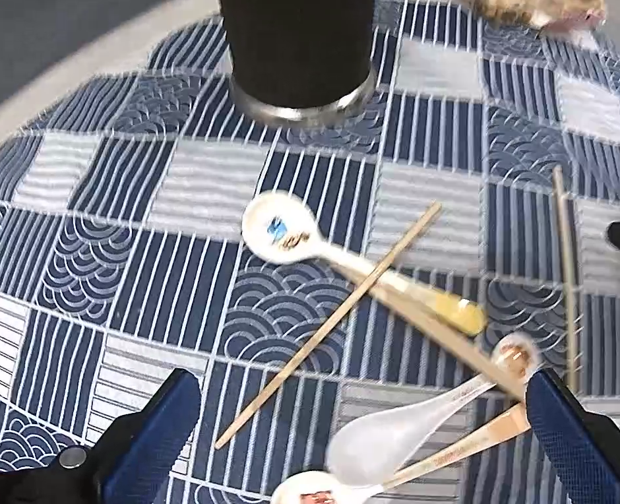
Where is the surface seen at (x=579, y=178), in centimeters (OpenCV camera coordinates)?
(20.5, -5.8, 26.0)

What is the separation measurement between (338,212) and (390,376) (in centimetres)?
10.7

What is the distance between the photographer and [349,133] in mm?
282

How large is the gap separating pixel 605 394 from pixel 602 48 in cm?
37.7

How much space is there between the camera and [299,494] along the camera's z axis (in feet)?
0.610

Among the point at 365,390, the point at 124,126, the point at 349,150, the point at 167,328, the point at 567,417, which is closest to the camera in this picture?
the point at 567,417

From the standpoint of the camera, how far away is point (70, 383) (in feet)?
0.727

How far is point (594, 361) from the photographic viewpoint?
8.13 inches

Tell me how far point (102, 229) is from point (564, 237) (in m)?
0.323

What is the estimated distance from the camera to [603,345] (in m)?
0.210

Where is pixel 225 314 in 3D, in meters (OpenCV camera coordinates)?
(-0.050, 0.036, 0.235)

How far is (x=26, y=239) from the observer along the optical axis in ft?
0.872

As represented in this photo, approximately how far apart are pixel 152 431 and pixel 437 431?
6.59 inches

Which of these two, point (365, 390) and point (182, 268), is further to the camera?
point (182, 268)

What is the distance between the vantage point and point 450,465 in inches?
7.58

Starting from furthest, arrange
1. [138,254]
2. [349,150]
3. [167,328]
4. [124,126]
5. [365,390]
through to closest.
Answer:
[124,126], [349,150], [138,254], [167,328], [365,390]

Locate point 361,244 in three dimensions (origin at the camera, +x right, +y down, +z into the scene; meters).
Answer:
(0.031, -0.005, 0.248)

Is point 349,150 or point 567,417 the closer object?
point 567,417

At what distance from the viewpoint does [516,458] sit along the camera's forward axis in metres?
0.189

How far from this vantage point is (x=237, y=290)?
24.1cm

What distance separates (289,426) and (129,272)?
14.0 centimetres

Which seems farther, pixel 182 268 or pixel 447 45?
pixel 447 45

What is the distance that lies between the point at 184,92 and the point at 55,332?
21.1 centimetres
